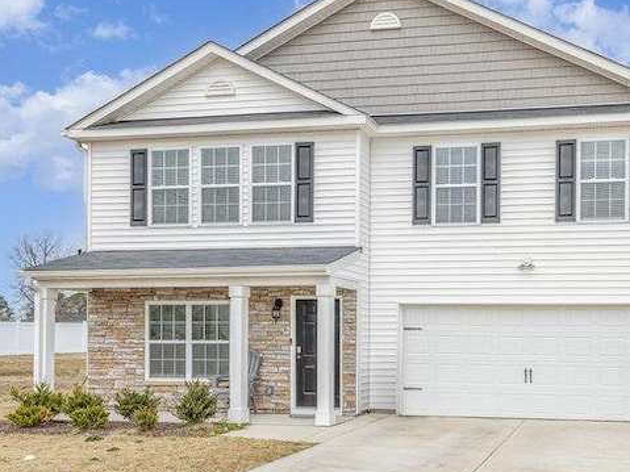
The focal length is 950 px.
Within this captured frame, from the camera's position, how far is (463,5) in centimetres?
1810

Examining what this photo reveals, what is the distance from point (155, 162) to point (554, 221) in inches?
295

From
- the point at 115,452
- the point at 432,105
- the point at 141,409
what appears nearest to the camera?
the point at 115,452

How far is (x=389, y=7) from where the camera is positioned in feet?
62.0

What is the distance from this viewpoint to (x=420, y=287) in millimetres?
17578

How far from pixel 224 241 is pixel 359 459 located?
668 cm

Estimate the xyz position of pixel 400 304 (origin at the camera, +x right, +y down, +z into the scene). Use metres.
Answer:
(1.59, 1.27, 17.70)

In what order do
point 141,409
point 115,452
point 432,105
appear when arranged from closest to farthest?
point 115,452, point 141,409, point 432,105

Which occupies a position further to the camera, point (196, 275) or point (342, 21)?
point (342, 21)

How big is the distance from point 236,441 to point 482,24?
939 centimetres

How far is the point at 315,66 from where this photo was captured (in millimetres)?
19146

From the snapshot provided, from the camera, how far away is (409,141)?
17717 mm

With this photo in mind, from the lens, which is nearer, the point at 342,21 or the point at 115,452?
the point at 115,452

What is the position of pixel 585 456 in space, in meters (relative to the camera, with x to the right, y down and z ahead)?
(3.59, 2.93, 12.54)

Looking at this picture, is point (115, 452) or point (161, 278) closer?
point (115, 452)

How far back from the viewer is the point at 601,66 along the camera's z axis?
17.2 m

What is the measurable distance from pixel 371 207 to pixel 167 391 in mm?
5112

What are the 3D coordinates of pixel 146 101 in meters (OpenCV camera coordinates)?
(-3.22, -2.57, 18.42)

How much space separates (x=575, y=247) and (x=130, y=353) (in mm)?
8447

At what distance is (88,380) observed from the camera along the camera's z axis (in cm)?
1844

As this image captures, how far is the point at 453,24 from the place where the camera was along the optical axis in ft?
60.5

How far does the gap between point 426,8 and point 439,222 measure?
4385mm

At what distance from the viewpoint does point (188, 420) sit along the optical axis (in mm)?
15264
